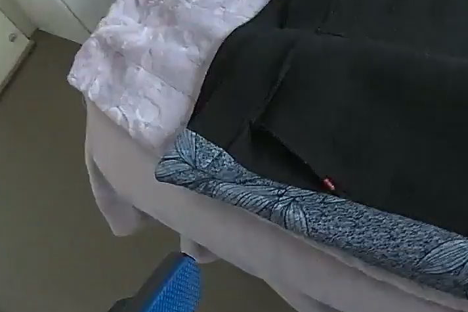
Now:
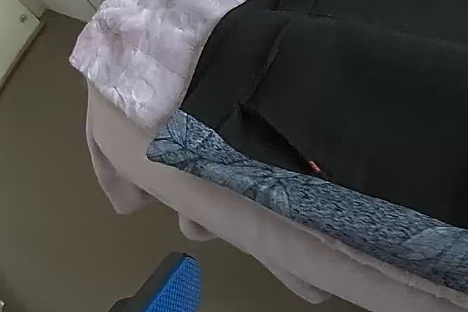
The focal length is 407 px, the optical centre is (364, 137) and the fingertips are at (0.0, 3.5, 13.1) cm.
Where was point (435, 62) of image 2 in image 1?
[448, 79]
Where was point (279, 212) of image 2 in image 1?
[295, 231]
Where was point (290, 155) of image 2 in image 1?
[303, 174]
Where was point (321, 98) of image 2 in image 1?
[334, 116]
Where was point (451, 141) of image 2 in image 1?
[466, 156]
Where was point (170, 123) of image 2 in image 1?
[178, 143]
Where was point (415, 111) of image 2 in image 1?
[430, 128]
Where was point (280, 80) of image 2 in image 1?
[292, 98]
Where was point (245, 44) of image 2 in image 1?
[254, 62]
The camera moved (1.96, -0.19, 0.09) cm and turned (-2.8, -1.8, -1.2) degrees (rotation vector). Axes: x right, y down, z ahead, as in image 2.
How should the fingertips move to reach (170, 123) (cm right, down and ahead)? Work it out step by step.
In image 1: (178, 143)
Lens distortion: too large to triangulate
Depth by eye ≈ 30.2 cm
Right of the camera ≈ -15.7 cm
Down from the camera ≈ -1.1 cm
Offset = (right, down, depth) − fingertips = (-15.7, -1.1, 30.2) − (0.0, 3.5, 13.1) = (-15.7, -4.6, 17.1) cm
If I closed now, would that point be between the fingertips? no
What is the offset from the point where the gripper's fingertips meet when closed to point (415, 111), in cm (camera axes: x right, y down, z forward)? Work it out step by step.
In image 1: (430, 128)
Lens distortion: small
With the camera's turn undone = (430, 128) rotated by (2.8, 1.8, 1.2) degrees = (444, 109)
Disparity in x = 444 − 415 = 29 px
Pixels from centre = 444 − 364 = 80 px
Depth = (focal length × move right − pixels from centre × move ahead) ÷ disparity = (407 × 1.96 − 80 × 0.09) ÷ 29 = (797.72 − 7.2) ÷ 29 = 790.52 ÷ 29 = 27.3 cm
Right of the camera = (x − centre x) × depth ÷ focal length = (415 − 364) × 27.3 ÷ 407 = 3.4 cm
Down from the camera = (y − centre y) × depth ÷ focal length = (111 − 137) × 27.3 ÷ 407 = -1.7 cm
Offset = (right, down, depth) − fingertips = (3.4, -1.7, 27.3) − (0.0, 3.5, 13.1) = (3.4, -5.2, 14.2) cm
If I closed now, would that point be between the fingertips? no
